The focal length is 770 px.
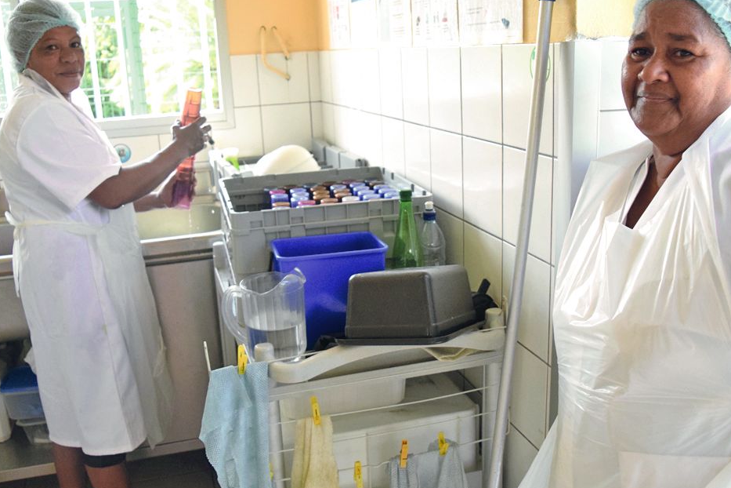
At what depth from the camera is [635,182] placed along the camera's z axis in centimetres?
111

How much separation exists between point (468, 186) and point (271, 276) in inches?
17.9

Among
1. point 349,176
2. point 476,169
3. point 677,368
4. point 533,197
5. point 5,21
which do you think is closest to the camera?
point 677,368

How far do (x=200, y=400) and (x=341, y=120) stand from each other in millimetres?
1008

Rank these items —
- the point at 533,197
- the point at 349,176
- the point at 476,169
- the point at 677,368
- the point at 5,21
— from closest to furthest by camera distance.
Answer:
the point at 677,368, the point at 533,197, the point at 476,169, the point at 349,176, the point at 5,21

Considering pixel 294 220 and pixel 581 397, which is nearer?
pixel 581 397

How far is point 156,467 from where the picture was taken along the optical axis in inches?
93.0

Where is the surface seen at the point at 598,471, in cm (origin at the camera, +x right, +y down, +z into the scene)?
(32, 31, 105)

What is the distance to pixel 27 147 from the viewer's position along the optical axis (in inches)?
65.6

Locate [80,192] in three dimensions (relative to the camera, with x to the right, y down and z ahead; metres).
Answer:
(-0.62, -0.11, 1.69)

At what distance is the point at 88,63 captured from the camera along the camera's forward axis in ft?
8.49

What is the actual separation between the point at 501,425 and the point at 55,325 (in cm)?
104

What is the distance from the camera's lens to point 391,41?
1988mm

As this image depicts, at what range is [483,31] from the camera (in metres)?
1.48

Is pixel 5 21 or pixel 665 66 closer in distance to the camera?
pixel 665 66

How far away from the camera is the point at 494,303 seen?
58.9 inches

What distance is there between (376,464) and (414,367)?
0.71 ft

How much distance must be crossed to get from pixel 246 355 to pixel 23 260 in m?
0.67

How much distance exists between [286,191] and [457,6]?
0.60 meters

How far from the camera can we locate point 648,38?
100cm

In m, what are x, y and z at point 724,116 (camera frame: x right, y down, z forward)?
(0.45, -0.16, 0.95)

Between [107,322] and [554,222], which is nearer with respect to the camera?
[554,222]

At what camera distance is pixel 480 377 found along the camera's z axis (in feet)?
5.29
